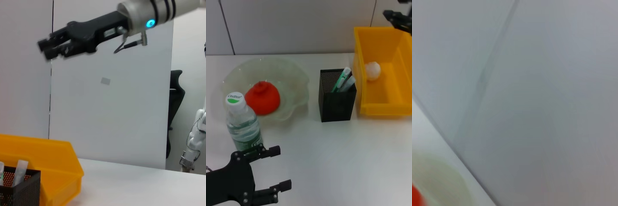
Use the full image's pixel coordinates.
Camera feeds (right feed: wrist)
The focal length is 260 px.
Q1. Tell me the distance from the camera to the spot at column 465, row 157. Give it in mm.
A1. 614

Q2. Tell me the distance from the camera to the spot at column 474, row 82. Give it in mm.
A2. 582

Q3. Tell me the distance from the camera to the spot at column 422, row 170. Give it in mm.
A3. 520

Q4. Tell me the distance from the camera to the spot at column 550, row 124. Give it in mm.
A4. 459

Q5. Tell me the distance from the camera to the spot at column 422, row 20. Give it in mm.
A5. 707

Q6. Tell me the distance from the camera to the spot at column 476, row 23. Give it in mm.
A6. 573

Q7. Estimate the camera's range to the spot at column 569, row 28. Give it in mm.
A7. 425

